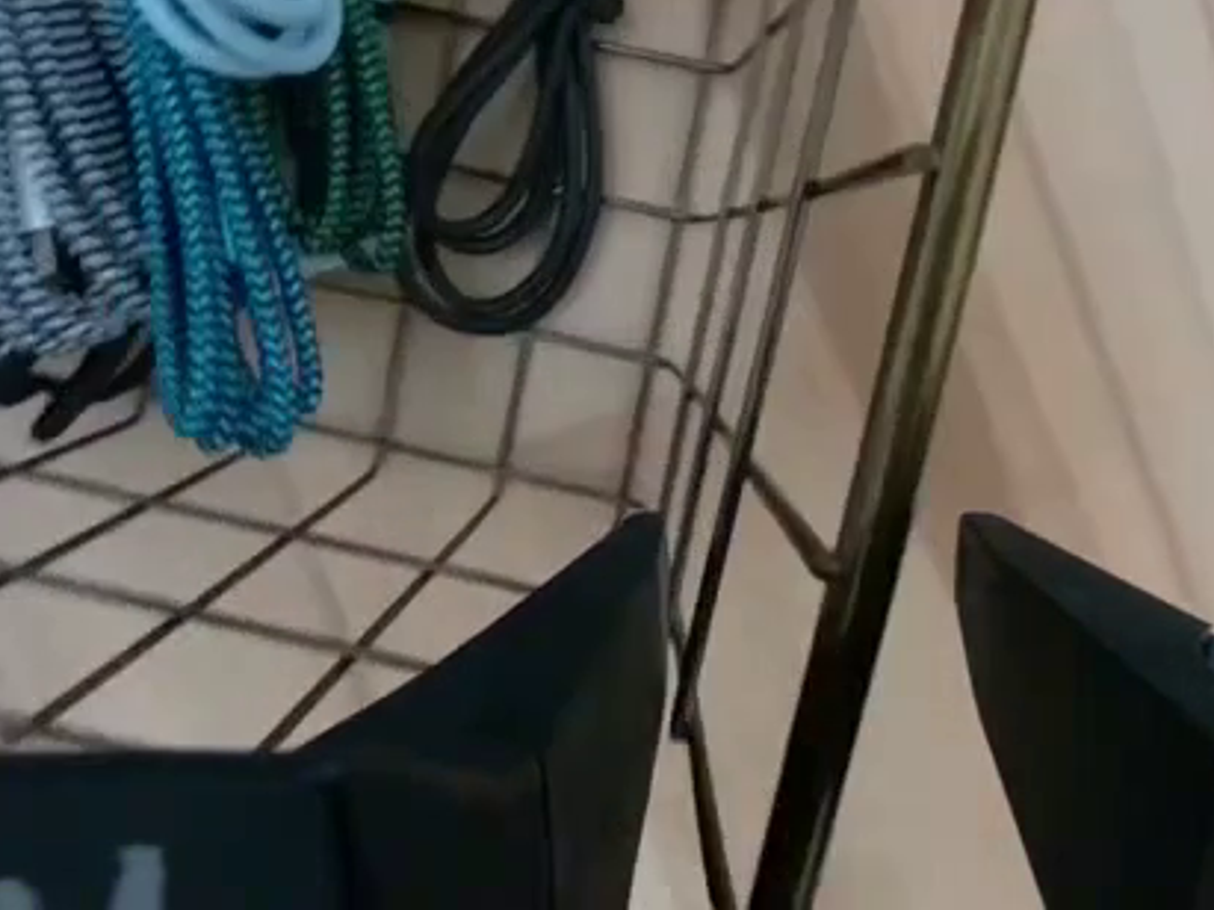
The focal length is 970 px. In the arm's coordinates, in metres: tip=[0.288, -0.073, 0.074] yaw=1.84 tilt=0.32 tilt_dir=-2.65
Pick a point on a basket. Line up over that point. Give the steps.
Basket: at (48, 618)
Where the gripper would land: (825, 549)
Offset right in the image ≈ -0.163 m
Offset up in the image ≈ -0.037 m
Image right, in the arm's axes = (cos(yaw), sin(yaw)) = (cos(1.84), sin(1.84)) = (-0.266, 0.964)
Image up, in the arm's axes = (-sin(yaw), cos(yaw)) = (-0.964, -0.266)
Move = offset right · image right + offset up · image up = -0.163 · (-0.266, 0.964) + (-0.037) · (-0.964, -0.266) = (0.079, -0.147) m
New position = tip + move = (0.288, -0.073) + (0.079, -0.147) = (0.367, -0.220) m
Length of the move = √(0.079² + (-0.147)²) = 0.167 m
Lined up to begin with (within 0.02 m)? 0.167 ≥ 0.02, so no
